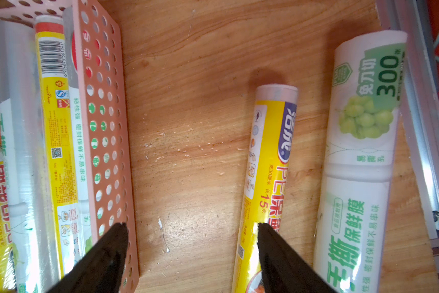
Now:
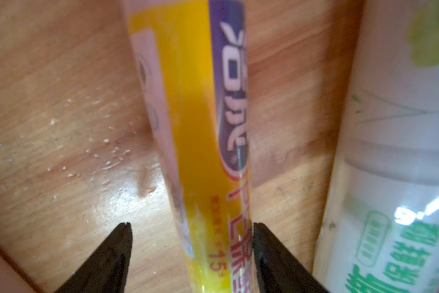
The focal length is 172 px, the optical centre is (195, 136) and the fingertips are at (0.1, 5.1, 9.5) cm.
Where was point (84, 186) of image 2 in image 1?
[189, 163]
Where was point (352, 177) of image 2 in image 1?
[327, 182]
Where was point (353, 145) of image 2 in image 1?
[327, 166]
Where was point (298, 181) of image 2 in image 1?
[303, 192]
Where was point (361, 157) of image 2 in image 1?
[330, 171]
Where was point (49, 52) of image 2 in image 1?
[201, 103]
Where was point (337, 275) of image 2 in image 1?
[325, 247]
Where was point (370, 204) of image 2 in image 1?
[334, 194]
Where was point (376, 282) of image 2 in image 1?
[342, 244]
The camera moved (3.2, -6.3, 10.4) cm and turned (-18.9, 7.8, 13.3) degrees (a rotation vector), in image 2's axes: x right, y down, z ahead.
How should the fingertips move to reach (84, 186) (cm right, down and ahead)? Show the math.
Match in image 1: (189, 163)
Lens distortion: small
Corrected for the turn = (189, 163) rotated by (18.9, -7.8, -13.3) degrees = (165, 110)
Parallax in x = 165 - 84 = 81 px
Pixels from centre = 165 - 195 = -30 px
Depth = (focal length * move right - pixels from centre * move ahead) / parallax = (172 * 3.2 - (-30) * 10.4) / 81 = (550.4 - (-312)) / 81 = 862.4 / 81 = 10.6 cm
Right of the camera ≈ -6.9 cm
Down from the camera ≈ 2.9 cm
Offset = (right, down, depth) - fingertips = (-6.9, 2.9, 10.6) - (0.1, 5.1, 9.5) = (-7.0, -2.2, 1.1) cm
If I closed now, would that point be between the fingertips? no
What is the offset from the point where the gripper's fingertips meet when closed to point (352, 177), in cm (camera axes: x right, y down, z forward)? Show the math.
Match in image 1: (327, 182)
Lens distortion: small
Corrected for the turn = (327, 182) rotated by (18.9, -7.8, -13.3) degrees = (293, 97)
Parallax in y = 97 - 177 = -80 px
Pixels from centre = 97 - 136 = -39 px
Depth = (focal length * move down - pixels from centre * move ahead) / parallax = (172 * (-6.3) - (-39) * 10.4) / (-80) = (-1083.6 - (-405.6)) / (-80) = -678 / (-80) = 8.5 cm
Right of the camera ≈ 7.9 cm
Down from the camera ≈ 1.9 cm
Offset = (right, down, depth) - fingertips = (7.9, 1.9, 8.5) - (0.1, 5.1, 9.5) = (7.8, -3.2, -1.0) cm
If I closed now, would that point be between the fingertips? no
